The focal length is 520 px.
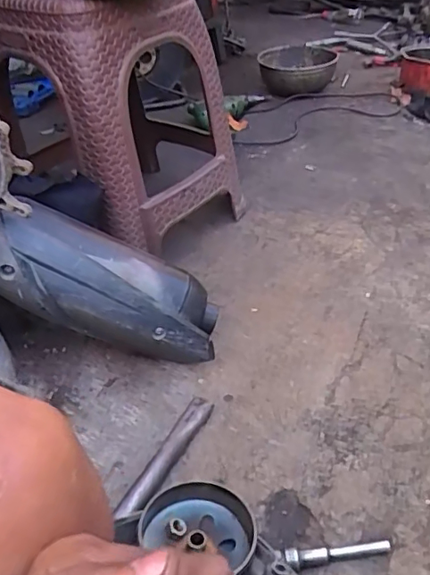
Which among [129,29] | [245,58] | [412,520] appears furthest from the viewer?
[245,58]

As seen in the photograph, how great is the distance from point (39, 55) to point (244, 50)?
1429mm

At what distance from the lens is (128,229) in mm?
874

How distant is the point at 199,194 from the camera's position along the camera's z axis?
946 millimetres

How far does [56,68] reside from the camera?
0.767 meters

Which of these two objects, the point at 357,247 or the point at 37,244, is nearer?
the point at 37,244

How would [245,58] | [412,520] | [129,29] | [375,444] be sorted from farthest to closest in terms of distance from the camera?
[245,58] → [129,29] → [375,444] → [412,520]

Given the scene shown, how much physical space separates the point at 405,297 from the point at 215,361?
1.078ft

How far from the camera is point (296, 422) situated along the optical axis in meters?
0.692

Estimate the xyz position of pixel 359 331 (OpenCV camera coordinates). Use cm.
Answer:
(22.0, 6.7, 79.2)

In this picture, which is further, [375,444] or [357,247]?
[357,247]

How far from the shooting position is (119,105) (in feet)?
2.587

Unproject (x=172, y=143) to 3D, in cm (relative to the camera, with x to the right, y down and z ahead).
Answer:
(-9.8, -33.3, 118.8)

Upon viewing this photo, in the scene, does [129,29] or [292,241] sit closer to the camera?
[129,29]

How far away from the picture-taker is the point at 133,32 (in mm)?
763

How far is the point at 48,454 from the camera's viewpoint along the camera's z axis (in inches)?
8.26

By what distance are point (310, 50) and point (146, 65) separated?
1.734 ft

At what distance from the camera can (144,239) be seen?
0.916 metres

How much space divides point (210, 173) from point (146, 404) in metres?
0.430

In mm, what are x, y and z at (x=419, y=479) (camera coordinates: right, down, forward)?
(241, 226, 619)

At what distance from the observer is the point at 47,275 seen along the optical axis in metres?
0.666

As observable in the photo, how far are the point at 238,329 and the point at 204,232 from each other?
29.8 centimetres

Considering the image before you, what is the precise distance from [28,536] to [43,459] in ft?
0.085
